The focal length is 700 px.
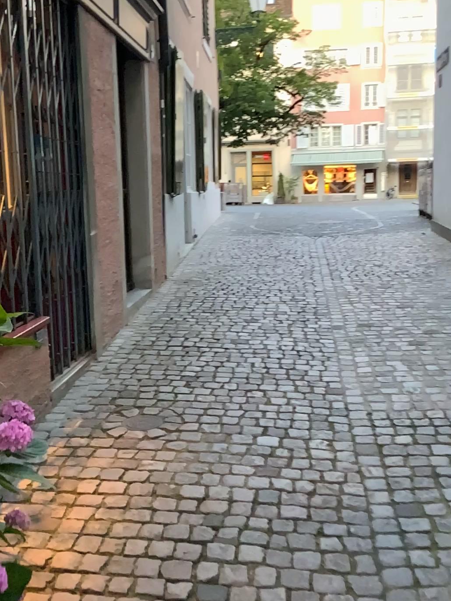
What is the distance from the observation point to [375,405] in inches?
139

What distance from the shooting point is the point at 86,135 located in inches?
163

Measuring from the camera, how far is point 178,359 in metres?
4.38

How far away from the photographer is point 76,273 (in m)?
4.13

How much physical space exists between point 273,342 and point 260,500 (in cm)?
215

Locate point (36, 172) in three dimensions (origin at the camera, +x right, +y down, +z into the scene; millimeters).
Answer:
(-950, -648, 3486)

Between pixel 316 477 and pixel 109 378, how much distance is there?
1572mm

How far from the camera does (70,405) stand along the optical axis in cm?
355

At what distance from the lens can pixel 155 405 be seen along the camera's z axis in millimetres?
3586

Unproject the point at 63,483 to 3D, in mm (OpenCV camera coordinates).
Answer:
(-624, 705, 2722)

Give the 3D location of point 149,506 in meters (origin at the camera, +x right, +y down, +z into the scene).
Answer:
(-0.28, 0.75, 2.57)

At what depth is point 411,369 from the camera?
405 cm

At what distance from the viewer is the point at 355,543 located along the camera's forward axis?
2.36m

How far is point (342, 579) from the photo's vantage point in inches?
85.6
